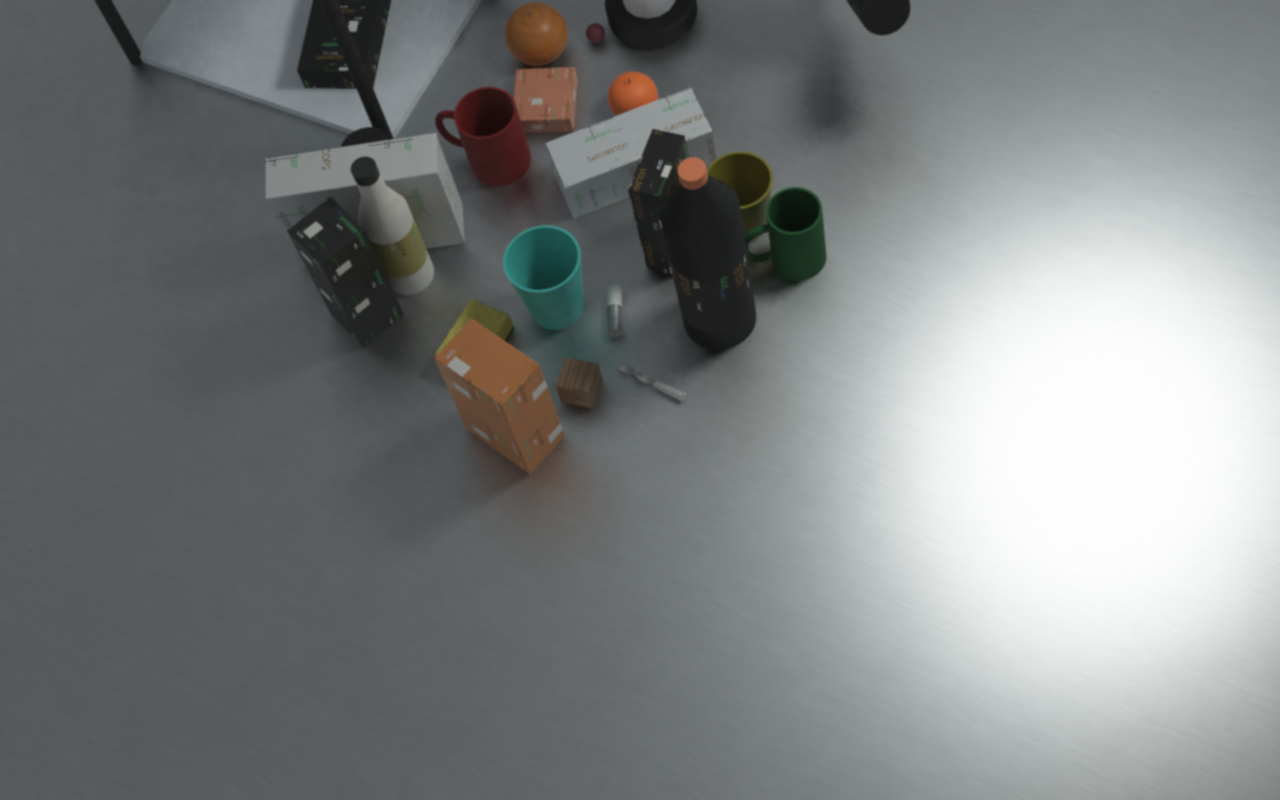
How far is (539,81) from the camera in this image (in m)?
2.54

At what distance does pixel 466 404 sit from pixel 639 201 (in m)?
0.30

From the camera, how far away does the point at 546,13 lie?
2534 mm

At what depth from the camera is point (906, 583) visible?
2.18 m

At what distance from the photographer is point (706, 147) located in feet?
8.01

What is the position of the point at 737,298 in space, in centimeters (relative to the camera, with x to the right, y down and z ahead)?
(11.1, -11.6, 226.9)

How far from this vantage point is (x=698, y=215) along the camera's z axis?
6.986ft

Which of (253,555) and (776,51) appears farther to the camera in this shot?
(776,51)

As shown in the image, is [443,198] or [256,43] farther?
[256,43]

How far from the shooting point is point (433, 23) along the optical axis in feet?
8.62

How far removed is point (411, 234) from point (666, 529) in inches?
18.41

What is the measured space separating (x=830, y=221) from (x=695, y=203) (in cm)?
34.1

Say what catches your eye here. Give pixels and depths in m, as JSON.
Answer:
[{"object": "box", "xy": [546, 98], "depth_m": 2.526}, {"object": "ball", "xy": [595, 32], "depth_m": 2.571}]

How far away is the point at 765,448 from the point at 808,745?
14.04 inches

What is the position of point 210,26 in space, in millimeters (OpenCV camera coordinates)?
(-577, -502, 2675)

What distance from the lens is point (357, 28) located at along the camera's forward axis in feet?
8.49

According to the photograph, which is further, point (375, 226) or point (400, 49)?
point (400, 49)

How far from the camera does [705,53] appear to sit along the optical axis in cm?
256.1
